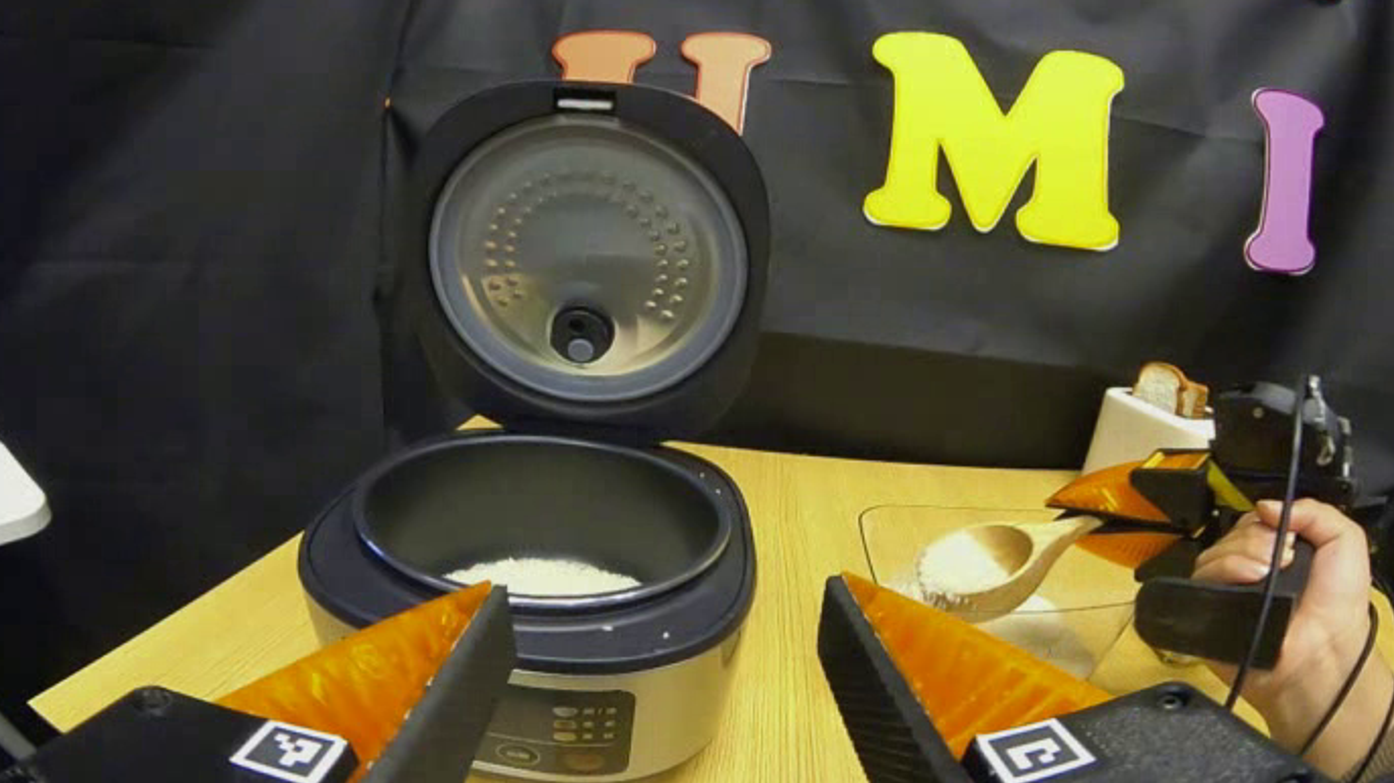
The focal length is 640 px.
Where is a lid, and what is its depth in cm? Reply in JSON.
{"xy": [591, 191], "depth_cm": 35.3}
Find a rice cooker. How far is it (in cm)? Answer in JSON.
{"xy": [581, 289], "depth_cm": 38.1}
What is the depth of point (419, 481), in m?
0.327
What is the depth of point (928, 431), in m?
0.796
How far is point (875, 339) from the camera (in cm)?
77.7
